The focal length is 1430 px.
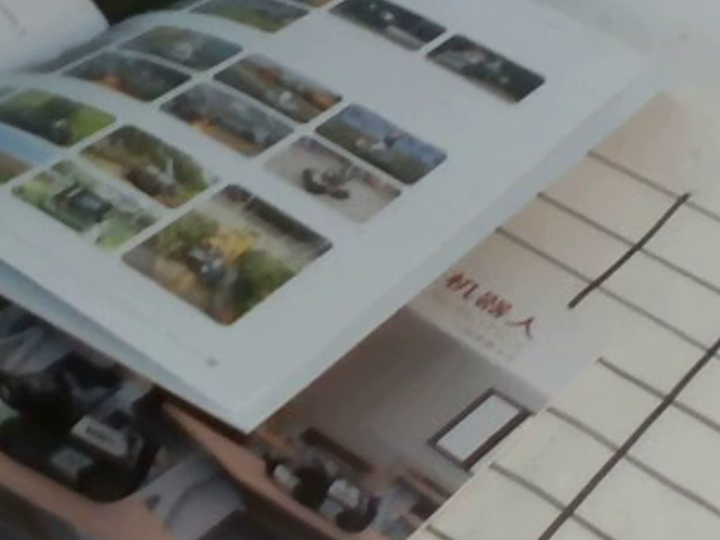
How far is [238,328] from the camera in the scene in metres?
0.41

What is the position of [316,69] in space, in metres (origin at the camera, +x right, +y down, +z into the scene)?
(-0.016, -0.073, 0.535)

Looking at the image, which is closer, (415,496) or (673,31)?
(415,496)

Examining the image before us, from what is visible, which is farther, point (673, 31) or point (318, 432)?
point (673, 31)

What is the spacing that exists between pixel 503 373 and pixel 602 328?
0.06m

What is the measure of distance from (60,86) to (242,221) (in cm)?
9.7

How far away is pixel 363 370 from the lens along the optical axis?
1.553 feet

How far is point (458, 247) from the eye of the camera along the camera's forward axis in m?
0.47

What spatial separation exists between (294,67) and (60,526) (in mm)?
217

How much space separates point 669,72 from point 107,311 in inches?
12.28

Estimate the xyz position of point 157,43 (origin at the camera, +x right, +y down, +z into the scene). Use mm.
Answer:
(-75, -83, 534)

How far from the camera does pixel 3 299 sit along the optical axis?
44.2cm

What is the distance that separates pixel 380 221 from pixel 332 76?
0.09 meters

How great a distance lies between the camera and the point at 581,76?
0.58 metres

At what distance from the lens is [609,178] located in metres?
0.62

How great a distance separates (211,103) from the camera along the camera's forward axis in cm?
50.0

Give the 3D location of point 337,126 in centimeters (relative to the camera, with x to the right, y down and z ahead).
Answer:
(-0.8, -5.0, 50.6)

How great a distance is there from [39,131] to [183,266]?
0.265ft

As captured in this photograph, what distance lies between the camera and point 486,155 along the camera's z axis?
0.52m

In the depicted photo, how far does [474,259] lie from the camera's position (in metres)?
0.55
